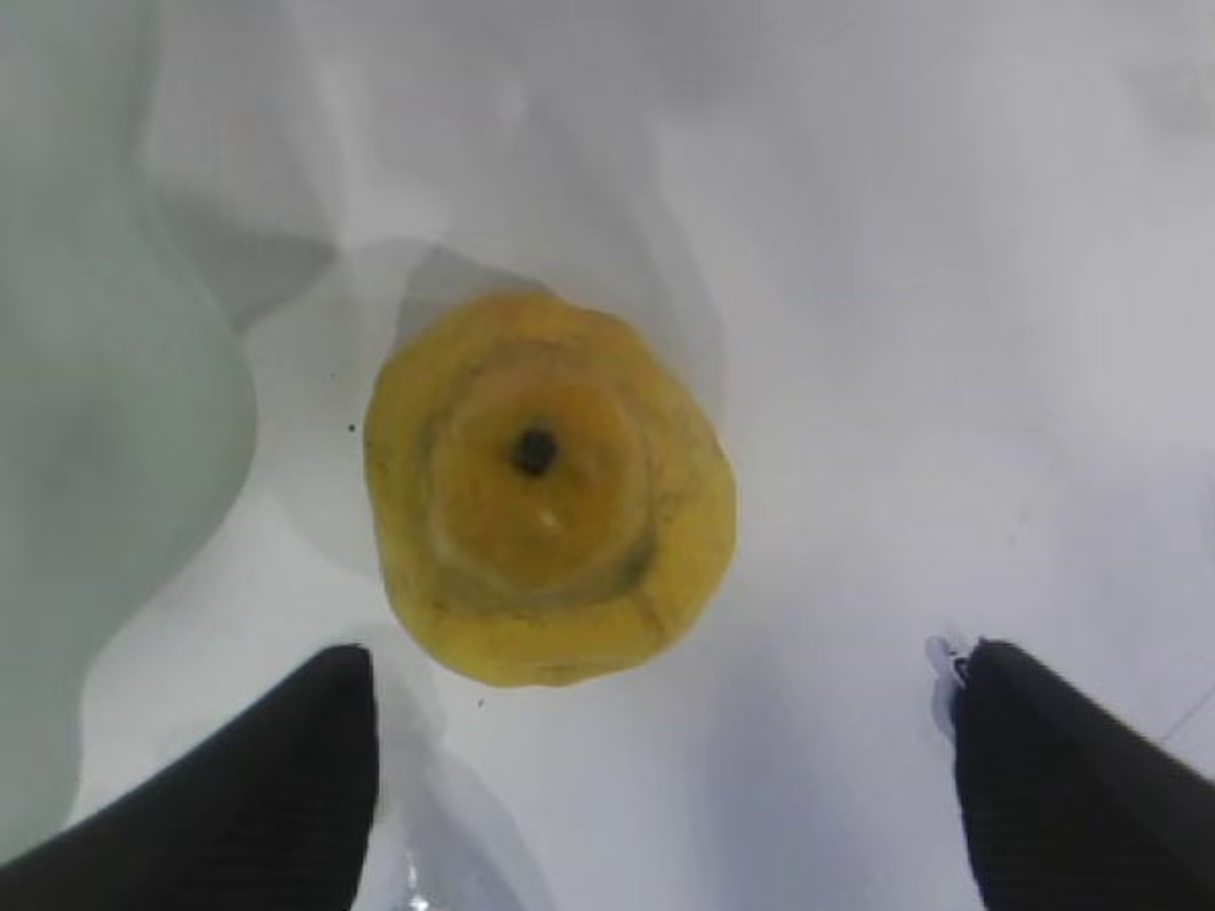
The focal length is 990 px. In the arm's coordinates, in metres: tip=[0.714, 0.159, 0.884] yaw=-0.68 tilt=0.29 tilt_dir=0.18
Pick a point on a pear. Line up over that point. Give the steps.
Pear: pixel (550, 489)
Going straight down, the gripper lands at: (615, 609)
Offset right in the picture: about -0.013 m
Offset up in the picture: about 0.024 m
Picture right, in the arm's axes = (cos(yaw), sin(yaw)) = (cos(-0.68), sin(-0.68)) = (0.778, -0.629)
Picture up, in the arm's axes = (-sin(yaw), cos(yaw)) = (0.629, 0.778)
Move = offset right * picture right + offset up * picture up = -0.013 * (0.778, -0.629) + 0.024 * (0.629, 0.778) = (0.005, 0.027) m
Goal = tip + move = (0.714, 0.159) + (0.005, 0.027) = (0.719, 0.186) m
Length of the move = sqrt(0.005^2 + 0.027^2) = 0.027 m
Lined up before moving (within 0.02 m)? 0.027 >= 0.02, so no
